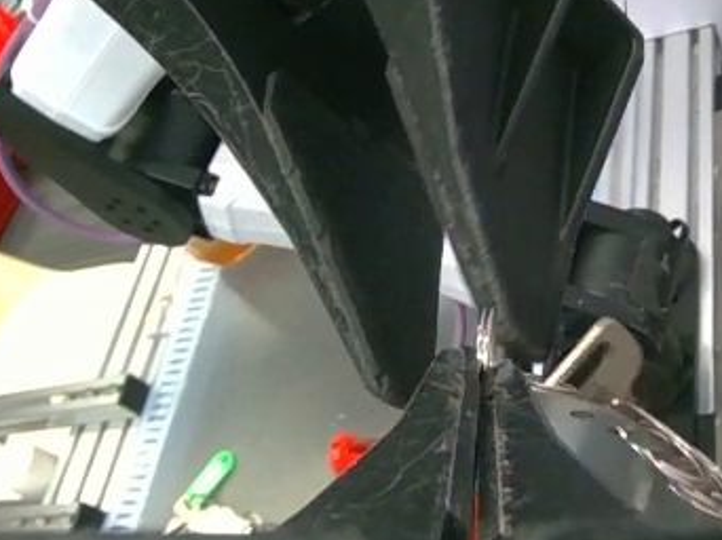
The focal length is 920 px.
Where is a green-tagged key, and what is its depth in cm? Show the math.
Location: (214, 477)
Opposite edges: (189, 509), (229, 452)
Apparent span = √((229 − 189)² + (509 − 452)²) = 70 px
Physical span ≈ 5.2 cm
Distance = focal length × physical span / apparent span = 920 × 5.2 / 70 = 68.3 cm
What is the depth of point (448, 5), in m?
0.17
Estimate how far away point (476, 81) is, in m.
0.17
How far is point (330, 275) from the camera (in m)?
0.18
